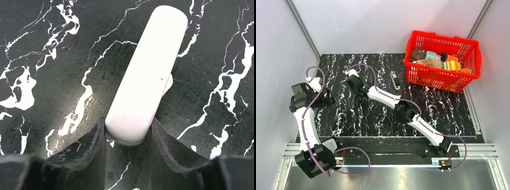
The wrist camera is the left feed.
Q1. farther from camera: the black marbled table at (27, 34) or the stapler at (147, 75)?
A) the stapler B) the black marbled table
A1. B)

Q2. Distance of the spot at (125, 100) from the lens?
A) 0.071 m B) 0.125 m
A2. B)

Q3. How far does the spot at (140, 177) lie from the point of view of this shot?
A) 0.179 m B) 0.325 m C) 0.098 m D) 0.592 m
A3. A)

